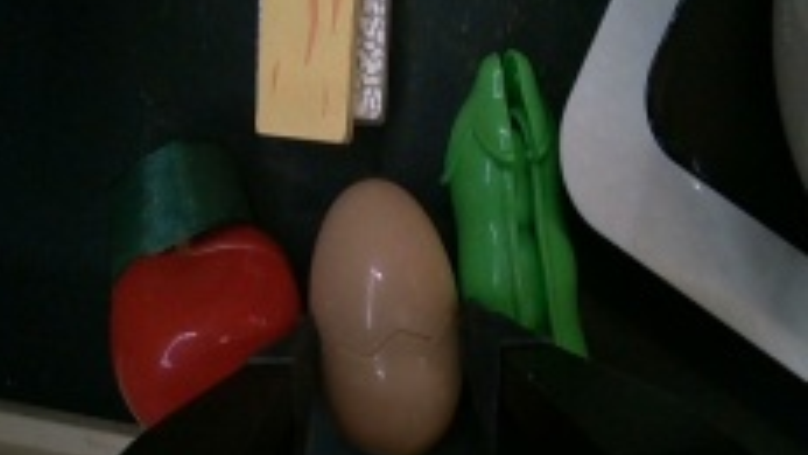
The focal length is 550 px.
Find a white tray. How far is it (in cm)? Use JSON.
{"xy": [666, 96], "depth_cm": 14.1}
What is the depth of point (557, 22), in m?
0.173
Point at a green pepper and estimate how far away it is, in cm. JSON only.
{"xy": [515, 201], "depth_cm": 15.2}
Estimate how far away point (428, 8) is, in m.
0.179
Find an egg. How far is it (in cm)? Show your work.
Location: (383, 316)
Edge pixels: (313, 323), (456, 316)
Span in the image = √((456 - 313)² + (323 - 316)²) = 143 px
True span ≈ 3.8 cm
Depth = focal length × true span / span in the image = 550 × 3.8 / 143 = 14.6 cm
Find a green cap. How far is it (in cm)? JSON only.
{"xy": [180, 197], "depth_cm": 15.9}
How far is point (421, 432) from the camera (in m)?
0.139
